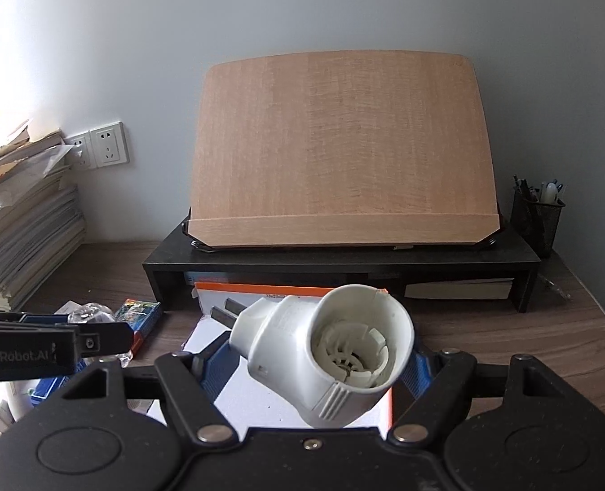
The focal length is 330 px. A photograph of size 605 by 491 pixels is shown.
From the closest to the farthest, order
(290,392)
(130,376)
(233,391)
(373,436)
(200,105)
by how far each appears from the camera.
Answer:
(373,436) < (130,376) < (290,392) < (233,391) < (200,105)

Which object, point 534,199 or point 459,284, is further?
point 534,199

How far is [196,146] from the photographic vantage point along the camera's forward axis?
0.432 metres

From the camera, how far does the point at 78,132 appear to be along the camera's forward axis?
1.824ft

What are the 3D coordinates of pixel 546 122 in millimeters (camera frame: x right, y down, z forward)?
(412, -214, 430)

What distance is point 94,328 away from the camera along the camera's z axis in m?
0.146

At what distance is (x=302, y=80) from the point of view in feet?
1.366

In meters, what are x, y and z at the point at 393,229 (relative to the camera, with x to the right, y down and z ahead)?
(0.101, -0.019, 0.364)

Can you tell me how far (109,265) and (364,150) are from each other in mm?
496

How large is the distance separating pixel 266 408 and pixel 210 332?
0.439 ft

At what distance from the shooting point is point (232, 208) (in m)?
0.414

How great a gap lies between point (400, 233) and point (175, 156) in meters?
0.415

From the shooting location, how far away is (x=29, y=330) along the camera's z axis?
9.4 centimetres

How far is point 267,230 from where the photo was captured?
387mm

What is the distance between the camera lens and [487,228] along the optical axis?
0.347m

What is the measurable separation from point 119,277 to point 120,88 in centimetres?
34.7

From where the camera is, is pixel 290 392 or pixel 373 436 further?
pixel 290 392

